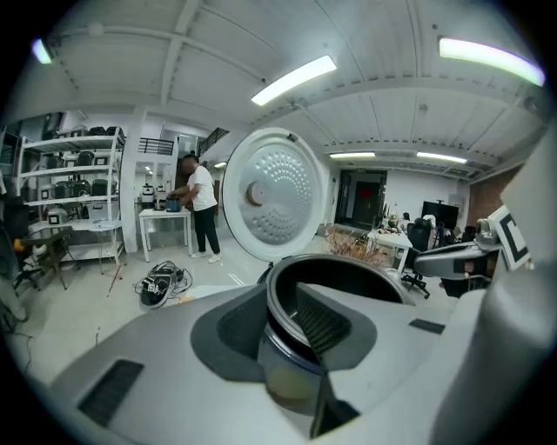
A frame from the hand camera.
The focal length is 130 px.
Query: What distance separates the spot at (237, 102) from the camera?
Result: 1.88 meters.
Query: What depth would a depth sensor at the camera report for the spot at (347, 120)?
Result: 2.10 meters.
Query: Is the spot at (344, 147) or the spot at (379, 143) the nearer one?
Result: The spot at (379, 143).
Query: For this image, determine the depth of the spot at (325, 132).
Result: 2.70 meters.
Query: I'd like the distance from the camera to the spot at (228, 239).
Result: 3.05 meters.
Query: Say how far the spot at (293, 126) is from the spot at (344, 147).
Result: 1.54 meters.
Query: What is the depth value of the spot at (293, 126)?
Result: 2.69 meters.
